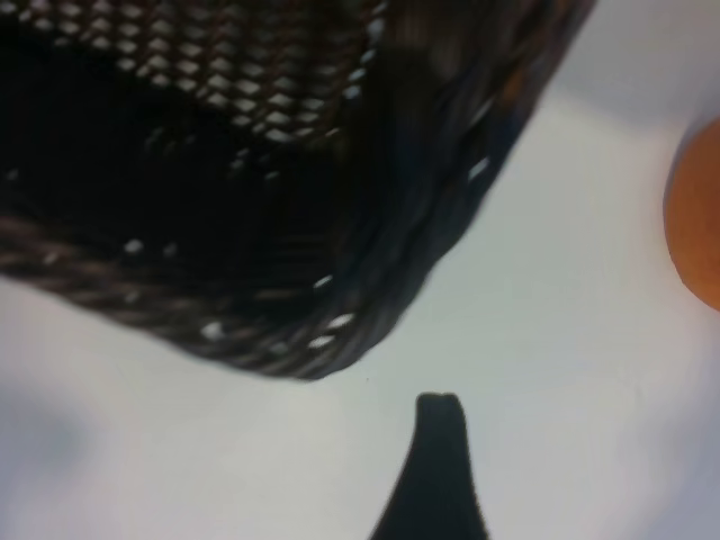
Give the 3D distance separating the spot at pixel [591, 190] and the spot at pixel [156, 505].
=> 21.5 centimetres or so.
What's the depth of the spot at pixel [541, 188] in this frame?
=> Close to 22.5 centimetres.
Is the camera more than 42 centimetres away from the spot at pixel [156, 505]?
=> nope
